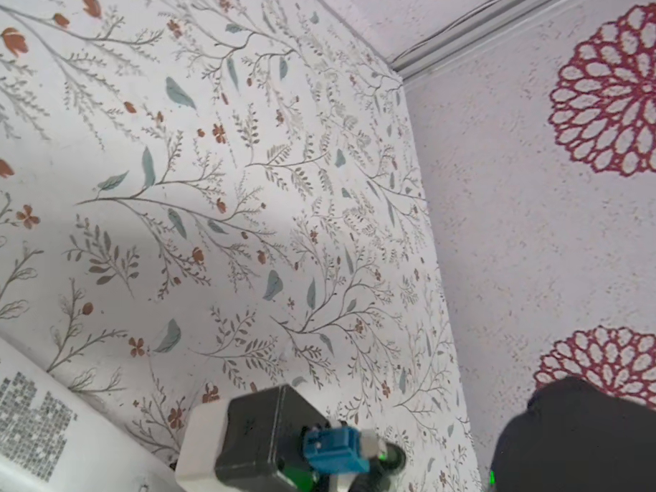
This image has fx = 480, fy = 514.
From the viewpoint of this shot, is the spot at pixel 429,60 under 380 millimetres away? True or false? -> false
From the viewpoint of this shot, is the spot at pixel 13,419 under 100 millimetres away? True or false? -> false
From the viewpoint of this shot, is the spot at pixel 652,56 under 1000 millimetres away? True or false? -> true
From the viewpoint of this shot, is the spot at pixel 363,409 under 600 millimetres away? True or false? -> true
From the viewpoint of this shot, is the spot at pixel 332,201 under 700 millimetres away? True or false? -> true
